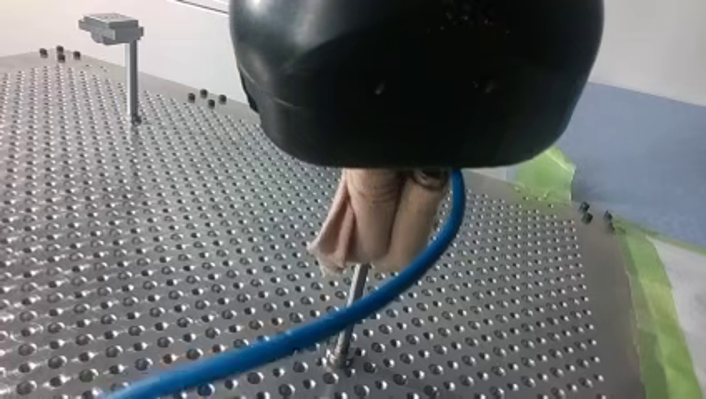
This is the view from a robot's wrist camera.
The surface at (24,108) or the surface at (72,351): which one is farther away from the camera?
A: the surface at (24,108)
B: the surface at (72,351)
A: the surface at (24,108)
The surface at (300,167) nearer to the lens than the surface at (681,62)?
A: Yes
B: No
A: Yes
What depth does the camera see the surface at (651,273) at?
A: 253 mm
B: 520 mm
B: 520 mm
